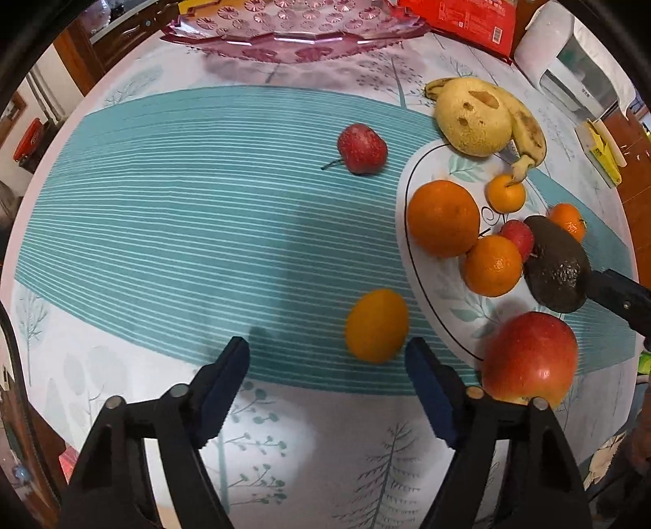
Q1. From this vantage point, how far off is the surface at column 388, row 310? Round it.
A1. 4 inches

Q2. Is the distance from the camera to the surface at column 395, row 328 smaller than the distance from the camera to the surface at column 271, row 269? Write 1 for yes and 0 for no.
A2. 1

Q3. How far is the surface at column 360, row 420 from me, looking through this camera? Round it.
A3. 5 inches

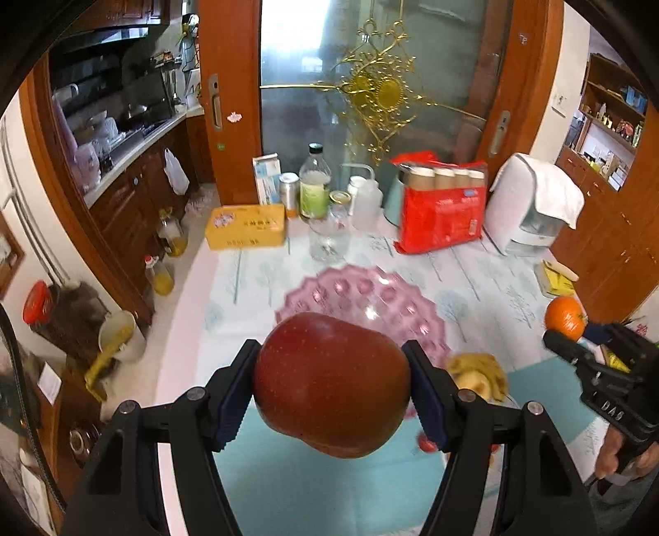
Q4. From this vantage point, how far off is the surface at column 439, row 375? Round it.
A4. 3 inches

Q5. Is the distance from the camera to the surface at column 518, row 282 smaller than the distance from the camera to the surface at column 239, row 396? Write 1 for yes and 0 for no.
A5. 0

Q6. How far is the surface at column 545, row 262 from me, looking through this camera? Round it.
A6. 21 inches

